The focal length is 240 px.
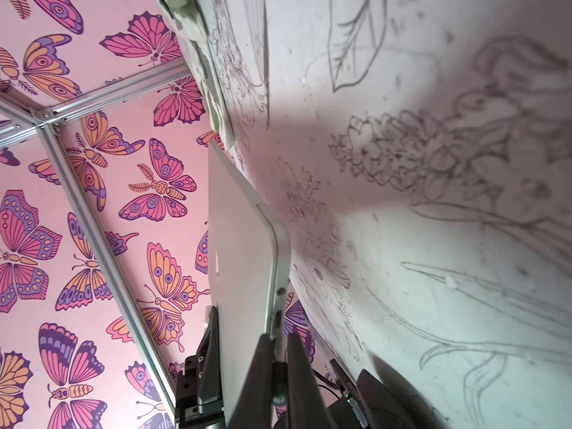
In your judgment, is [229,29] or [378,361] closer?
[229,29]

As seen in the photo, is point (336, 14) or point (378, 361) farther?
point (378, 361)

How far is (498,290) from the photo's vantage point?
71mm

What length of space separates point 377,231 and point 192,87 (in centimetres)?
72.7

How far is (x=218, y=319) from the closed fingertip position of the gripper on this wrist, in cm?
18.0

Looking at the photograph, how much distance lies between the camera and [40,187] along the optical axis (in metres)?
0.593

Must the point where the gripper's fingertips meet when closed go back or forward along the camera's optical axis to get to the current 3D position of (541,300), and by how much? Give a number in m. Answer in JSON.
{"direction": "back", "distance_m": 0.035}

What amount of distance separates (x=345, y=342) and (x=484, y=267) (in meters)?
0.273

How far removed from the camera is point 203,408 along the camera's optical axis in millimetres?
240

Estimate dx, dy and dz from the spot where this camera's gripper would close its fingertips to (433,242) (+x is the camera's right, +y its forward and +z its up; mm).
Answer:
(54, -10, 40)

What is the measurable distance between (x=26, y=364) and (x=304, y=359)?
0.860 metres

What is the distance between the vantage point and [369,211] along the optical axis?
0.377 ft

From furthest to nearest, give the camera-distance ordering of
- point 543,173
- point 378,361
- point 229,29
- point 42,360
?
1. point 42,360
2. point 378,361
3. point 229,29
4. point 543,173

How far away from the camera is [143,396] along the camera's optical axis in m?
0.611

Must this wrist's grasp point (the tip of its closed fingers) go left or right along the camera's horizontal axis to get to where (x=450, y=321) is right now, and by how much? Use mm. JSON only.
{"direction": "right", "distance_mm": 67}

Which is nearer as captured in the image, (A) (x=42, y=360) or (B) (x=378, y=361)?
(B) (x=378, y=361)

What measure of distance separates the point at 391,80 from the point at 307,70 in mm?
50

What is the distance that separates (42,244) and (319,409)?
81.5 cm

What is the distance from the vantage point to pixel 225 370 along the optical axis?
8.70 inches

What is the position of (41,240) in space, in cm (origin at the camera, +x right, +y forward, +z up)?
(-61.6, 58.9, -6.1)

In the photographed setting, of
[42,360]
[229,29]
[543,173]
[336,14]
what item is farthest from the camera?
[42,360]

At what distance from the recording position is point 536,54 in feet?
0.139

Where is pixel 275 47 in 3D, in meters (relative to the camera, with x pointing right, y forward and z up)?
(-0.006, 0.127, 0.084)

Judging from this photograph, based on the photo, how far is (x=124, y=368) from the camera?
60.7cm

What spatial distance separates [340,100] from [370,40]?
27 millimetres

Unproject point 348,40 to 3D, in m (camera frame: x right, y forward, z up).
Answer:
(0.020, 0.079, 0.053)

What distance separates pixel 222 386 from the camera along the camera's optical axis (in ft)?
0.788
